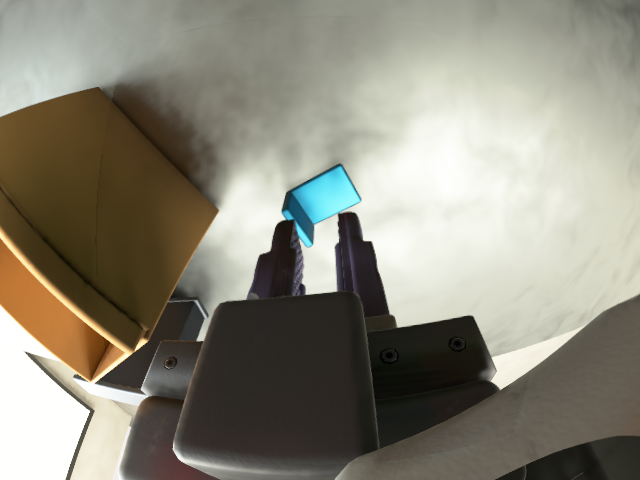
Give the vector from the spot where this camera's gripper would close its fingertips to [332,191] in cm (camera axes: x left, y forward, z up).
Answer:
(-0.8, 3.2, 3.1)

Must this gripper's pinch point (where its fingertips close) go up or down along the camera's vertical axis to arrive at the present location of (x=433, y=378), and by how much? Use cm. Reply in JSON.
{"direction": "down", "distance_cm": 3.3}

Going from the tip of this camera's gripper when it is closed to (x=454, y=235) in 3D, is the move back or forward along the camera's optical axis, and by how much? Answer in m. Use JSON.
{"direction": "forward", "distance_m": 0.056}

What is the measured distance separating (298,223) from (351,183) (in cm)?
4.6

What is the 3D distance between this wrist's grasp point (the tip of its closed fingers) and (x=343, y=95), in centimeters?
8.8

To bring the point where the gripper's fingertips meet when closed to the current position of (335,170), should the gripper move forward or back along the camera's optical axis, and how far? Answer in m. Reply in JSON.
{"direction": "forward", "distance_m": 0.024}

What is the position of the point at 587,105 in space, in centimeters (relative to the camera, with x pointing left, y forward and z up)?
(-22.0, 14.2, 11.1)

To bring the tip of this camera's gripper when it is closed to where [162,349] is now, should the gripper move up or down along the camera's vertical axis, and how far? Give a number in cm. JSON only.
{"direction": "down", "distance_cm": 3.5}

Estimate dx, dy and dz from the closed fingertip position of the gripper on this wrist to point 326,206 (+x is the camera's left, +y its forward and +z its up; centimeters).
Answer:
(-0.5, 3.9, 2.2)

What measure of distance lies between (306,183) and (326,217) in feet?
0.096

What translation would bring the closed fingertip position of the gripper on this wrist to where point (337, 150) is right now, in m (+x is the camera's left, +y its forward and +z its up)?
(-0.011, 0.020, 0.056)

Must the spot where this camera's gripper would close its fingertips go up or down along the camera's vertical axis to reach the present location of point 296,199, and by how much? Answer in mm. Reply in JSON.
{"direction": "up", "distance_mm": 26}

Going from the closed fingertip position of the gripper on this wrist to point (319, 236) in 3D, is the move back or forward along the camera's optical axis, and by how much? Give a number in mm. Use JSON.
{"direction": "forward", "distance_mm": 57}

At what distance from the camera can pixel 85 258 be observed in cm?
9.5

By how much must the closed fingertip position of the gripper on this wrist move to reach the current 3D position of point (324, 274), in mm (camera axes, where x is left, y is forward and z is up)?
(-4, 78, -30)

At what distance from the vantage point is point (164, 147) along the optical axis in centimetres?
17.4

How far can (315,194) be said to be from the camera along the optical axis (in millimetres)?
192

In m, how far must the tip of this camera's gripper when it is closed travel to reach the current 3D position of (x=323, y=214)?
0.045

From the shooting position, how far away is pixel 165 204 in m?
0.157

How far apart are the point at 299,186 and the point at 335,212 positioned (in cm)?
3.1
